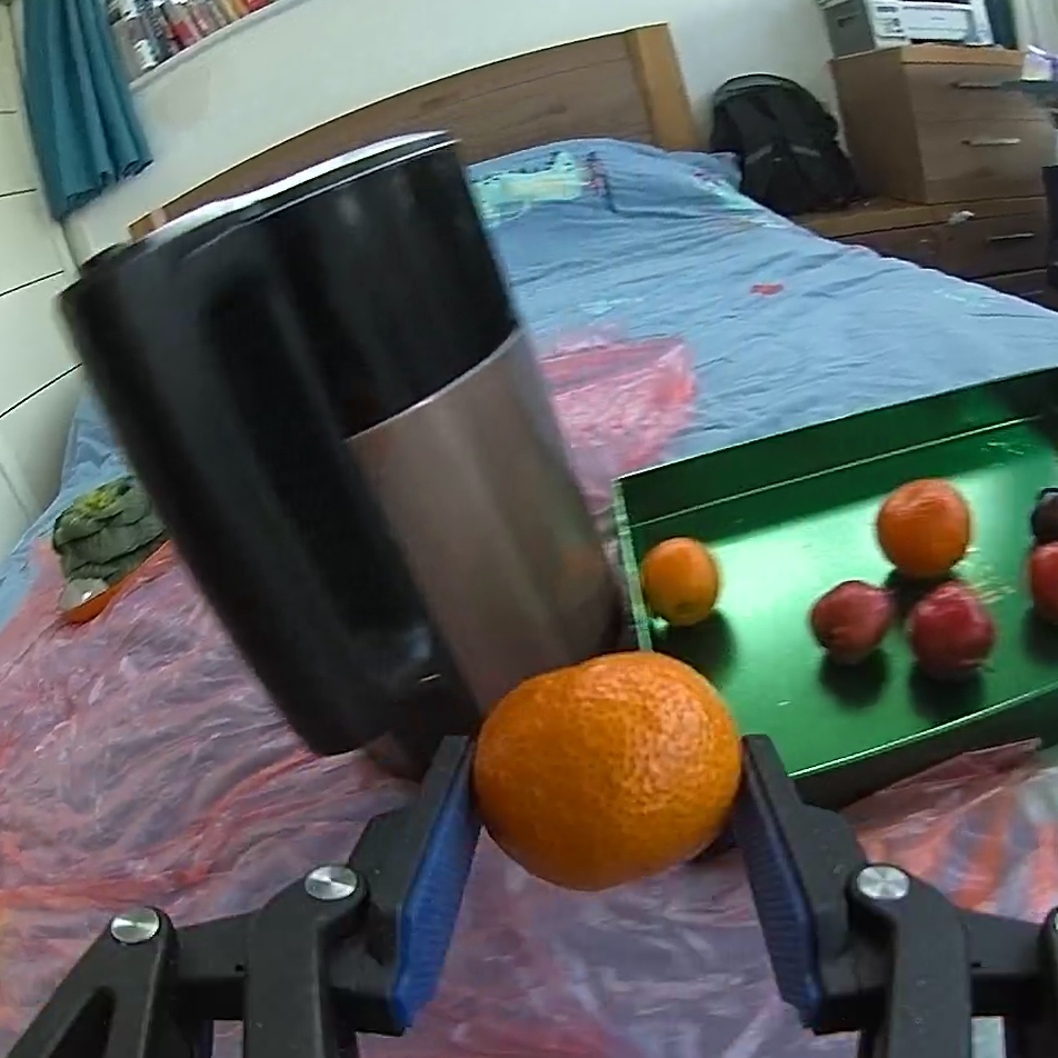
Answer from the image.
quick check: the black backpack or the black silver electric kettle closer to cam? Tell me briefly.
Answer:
The black silver electric kettle, I think.
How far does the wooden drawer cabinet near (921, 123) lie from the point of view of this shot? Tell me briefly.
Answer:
I'd estimate 49.4 inches.
